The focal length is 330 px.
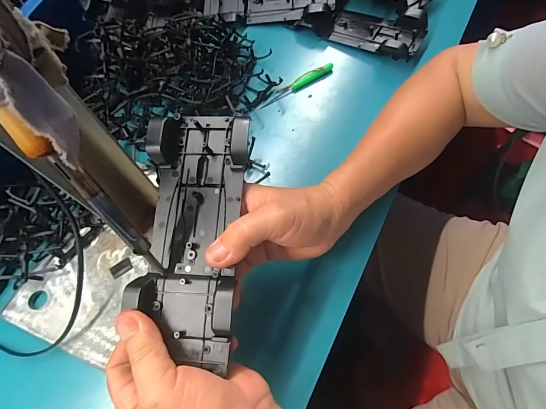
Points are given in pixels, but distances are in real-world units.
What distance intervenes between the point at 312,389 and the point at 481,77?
0.307m

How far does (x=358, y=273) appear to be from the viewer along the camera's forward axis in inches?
12.40

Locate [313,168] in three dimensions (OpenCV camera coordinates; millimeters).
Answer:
(49, -43, 389)

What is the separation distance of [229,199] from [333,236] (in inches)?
3.59

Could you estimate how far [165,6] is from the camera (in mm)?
488

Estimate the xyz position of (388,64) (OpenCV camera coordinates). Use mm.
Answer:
(158, -190, 435)

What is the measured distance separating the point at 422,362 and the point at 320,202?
1.337 ft

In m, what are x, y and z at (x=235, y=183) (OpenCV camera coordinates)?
(-0.029, -0.016, 0.260)

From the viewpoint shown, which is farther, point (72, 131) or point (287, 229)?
point (287, 229)

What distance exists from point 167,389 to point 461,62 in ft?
1.191

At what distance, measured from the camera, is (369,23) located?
0.458 meters

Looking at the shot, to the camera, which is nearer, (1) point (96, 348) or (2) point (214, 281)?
(2) point (214, 281)

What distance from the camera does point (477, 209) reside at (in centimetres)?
87.1

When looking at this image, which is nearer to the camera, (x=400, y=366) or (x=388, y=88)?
(x=388, y=88)

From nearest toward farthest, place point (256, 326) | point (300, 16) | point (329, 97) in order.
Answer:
point (256, 326) < point (329, 97) < point (300, 16)

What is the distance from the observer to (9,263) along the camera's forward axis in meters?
0.362

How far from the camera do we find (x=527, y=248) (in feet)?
0.786

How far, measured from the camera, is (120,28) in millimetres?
388

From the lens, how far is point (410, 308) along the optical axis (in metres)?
0.526

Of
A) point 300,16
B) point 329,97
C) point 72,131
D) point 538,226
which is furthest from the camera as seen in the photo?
point 300,16

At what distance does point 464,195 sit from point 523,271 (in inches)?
28.44

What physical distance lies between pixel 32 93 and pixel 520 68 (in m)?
0.327

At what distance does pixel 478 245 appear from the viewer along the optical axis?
44.1 cm
